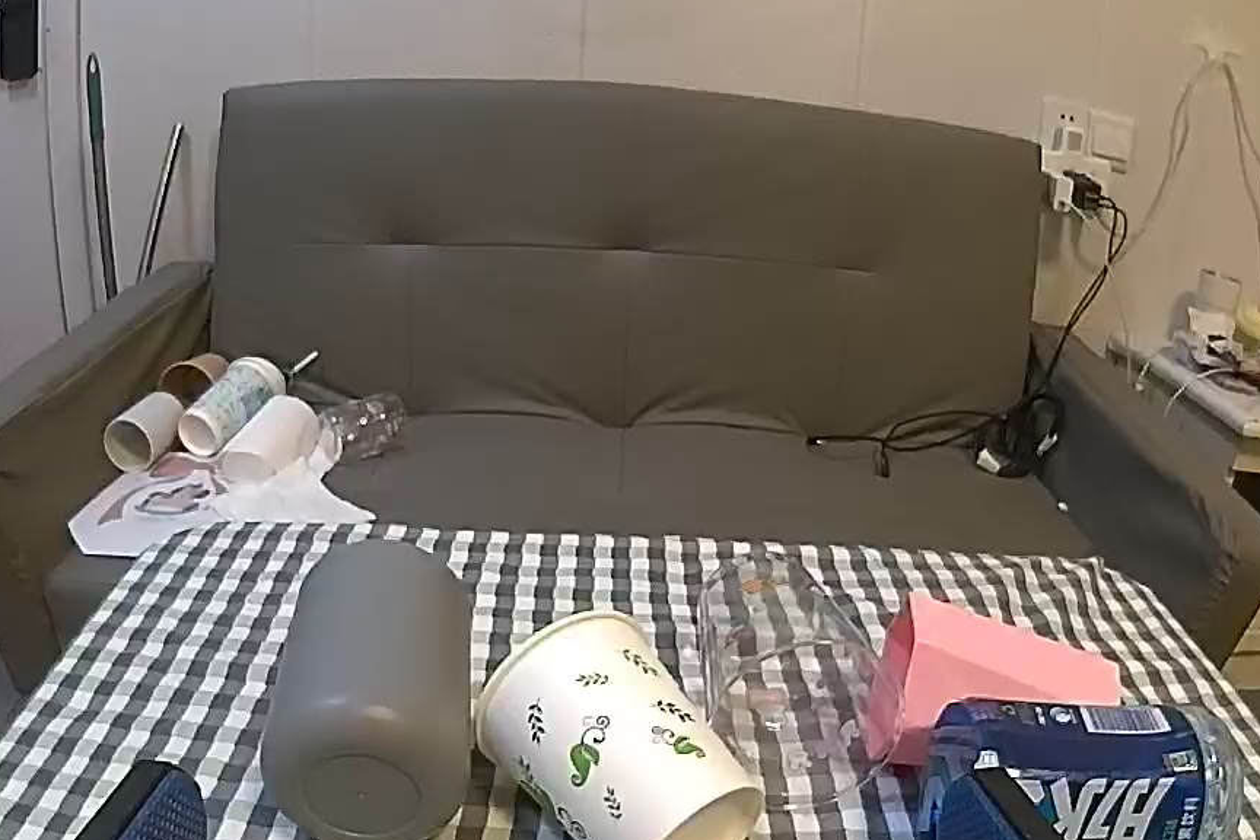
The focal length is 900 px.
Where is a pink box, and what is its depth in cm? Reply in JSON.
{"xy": [995, 677], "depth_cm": 30.6}
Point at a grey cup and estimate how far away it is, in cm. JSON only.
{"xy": [369, 693], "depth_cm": 26.9}
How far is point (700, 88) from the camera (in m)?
1.143
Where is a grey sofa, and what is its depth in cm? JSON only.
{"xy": [603, 337], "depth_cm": 116.3}
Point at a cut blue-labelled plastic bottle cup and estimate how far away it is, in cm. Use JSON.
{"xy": [1100, 802], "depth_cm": 24.0}
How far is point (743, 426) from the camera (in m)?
1.185
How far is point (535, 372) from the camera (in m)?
1.178
